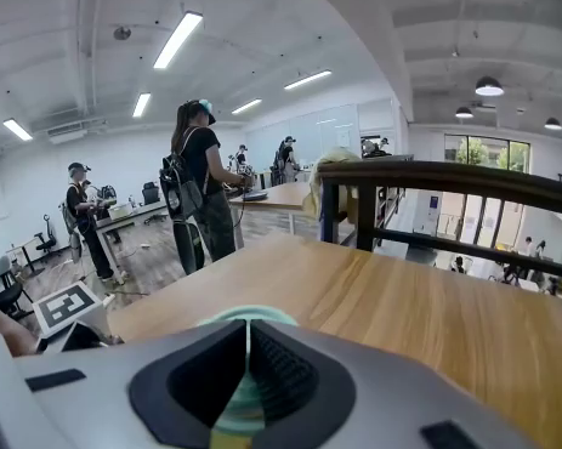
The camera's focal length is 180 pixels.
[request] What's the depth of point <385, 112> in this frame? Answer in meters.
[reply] 3.92 meters
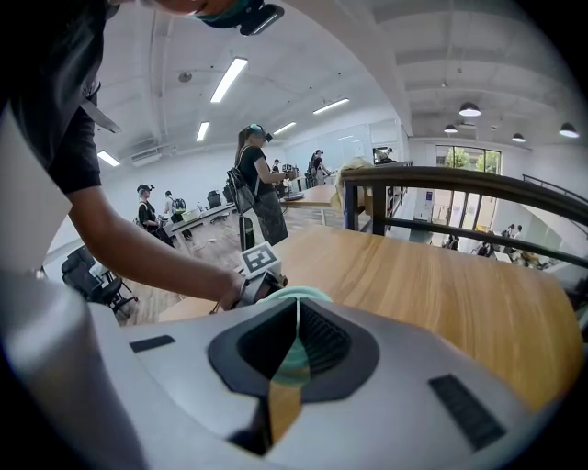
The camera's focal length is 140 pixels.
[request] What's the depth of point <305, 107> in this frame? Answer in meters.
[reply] 3.96 meters
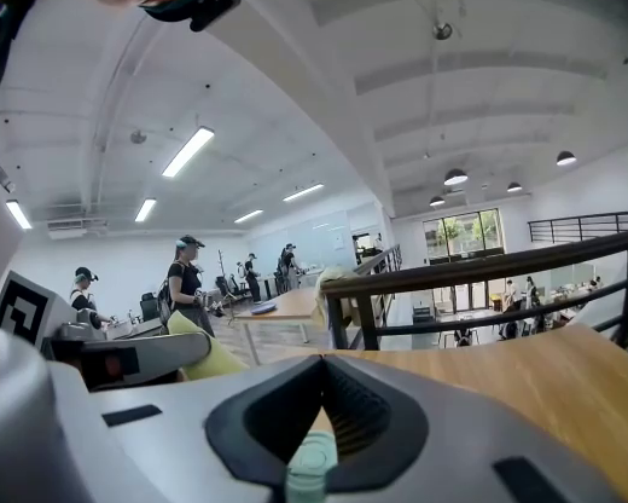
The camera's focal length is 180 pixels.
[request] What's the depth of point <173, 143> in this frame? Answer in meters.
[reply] 2.65 meters
